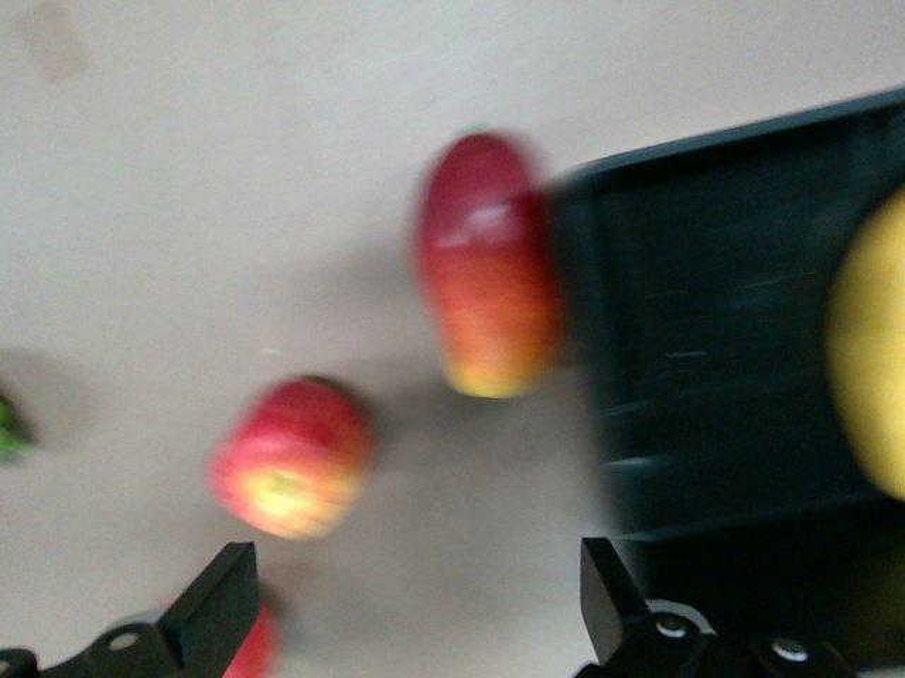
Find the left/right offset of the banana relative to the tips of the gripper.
Just about 0.216 m right.

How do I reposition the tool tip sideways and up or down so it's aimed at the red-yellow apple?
Approximately 0.064 m left and 0.007 m up.

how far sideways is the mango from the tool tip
Maybe 0.023 m right.

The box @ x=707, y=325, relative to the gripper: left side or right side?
The answer is right.

